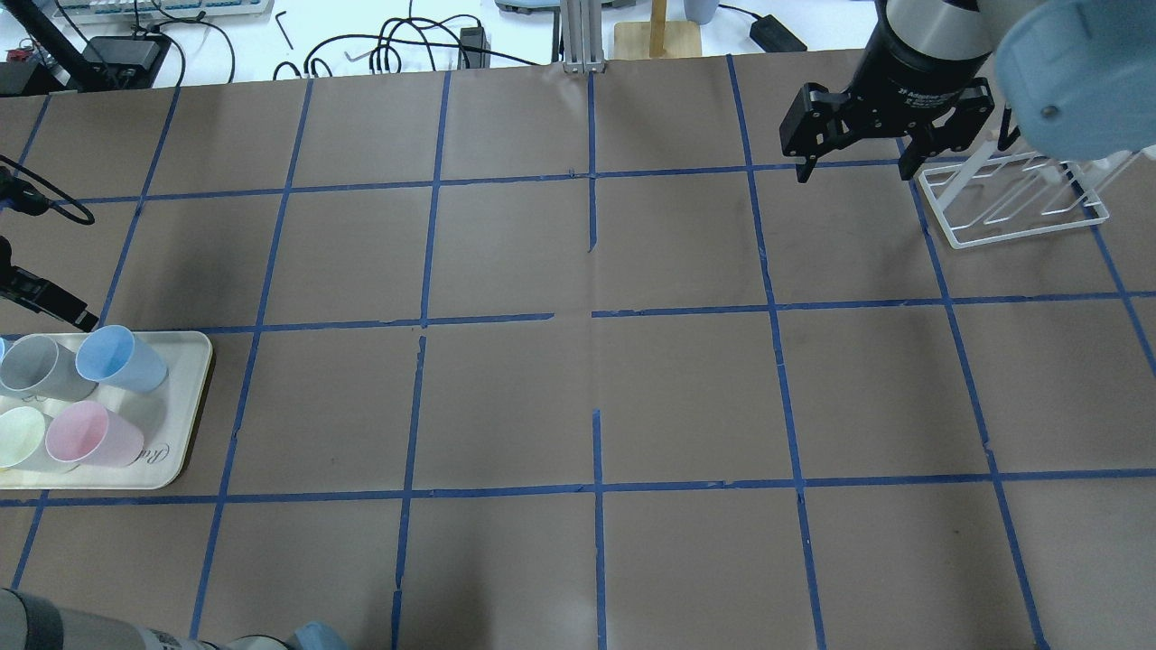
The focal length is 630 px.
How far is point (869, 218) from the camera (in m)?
0.922
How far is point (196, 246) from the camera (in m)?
0.969
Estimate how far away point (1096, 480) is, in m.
0.761
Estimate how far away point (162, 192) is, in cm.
102.0
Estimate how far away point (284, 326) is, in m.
0.904
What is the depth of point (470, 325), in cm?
88.7
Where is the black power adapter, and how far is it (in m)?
(767, 32), 1.162 m
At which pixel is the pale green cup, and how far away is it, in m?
(23, 429), 0.806 m
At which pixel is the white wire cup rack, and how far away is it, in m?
(979, 201), 0.919 m
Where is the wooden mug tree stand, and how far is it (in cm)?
(657, 38), 114.6 cm
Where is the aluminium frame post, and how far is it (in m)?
(582, 47), 1.019 m
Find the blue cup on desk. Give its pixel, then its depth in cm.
(701, 12), 117.7 cm
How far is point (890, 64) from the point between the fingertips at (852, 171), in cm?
16.1
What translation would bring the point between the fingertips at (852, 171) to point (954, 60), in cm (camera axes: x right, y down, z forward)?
-0.9, -2.8, -17.1
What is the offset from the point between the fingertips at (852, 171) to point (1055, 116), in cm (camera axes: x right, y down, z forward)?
-4.2, 5.0, -30.1
